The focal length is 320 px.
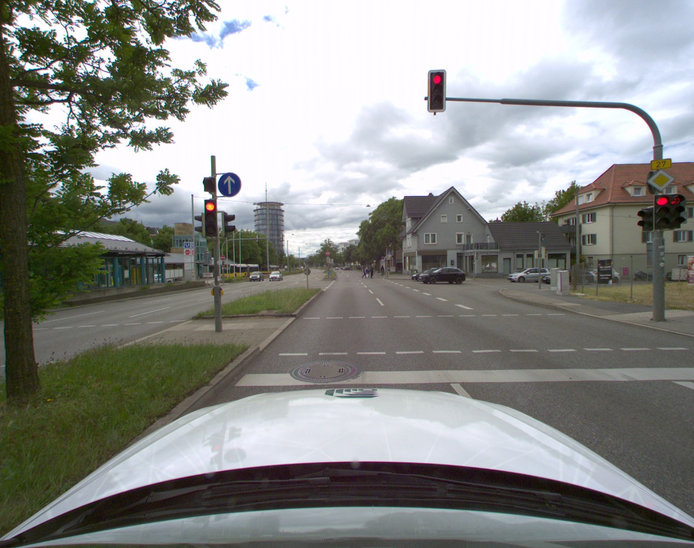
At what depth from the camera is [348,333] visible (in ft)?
25.1

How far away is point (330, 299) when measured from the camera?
15.5 meters

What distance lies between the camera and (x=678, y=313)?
8.92 metres

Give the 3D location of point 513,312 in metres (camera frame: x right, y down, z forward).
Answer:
(5.54, 1.25, 10.65)

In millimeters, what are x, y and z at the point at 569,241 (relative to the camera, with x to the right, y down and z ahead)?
(32590, -4765, 46743)

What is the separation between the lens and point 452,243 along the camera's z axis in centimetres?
4355

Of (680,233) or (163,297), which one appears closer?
(163,297)

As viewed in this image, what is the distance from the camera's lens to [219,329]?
309 inches

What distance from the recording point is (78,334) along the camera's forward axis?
28.2ft

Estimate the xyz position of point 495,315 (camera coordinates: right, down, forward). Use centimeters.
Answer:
(468, 128, 1013)

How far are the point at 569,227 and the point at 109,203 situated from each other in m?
52.5

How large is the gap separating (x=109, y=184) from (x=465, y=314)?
9.59m

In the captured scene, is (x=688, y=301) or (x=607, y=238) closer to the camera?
(x=688, y=301)

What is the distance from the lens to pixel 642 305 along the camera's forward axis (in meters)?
10.5

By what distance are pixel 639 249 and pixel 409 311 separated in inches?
1741

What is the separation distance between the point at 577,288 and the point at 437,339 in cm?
1447

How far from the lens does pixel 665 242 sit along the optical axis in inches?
1551

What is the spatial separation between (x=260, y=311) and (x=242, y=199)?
3.83 metres

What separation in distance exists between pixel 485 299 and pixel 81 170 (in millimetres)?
14784

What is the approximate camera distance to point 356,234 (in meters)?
63.9

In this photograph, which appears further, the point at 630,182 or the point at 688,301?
the point at 630,182

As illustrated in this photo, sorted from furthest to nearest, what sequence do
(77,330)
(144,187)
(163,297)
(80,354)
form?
1. (163,297)
2. (77,330)
3. (80,354)
4. (144,187)

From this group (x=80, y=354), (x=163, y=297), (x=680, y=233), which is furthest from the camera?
(x=680, y=233)
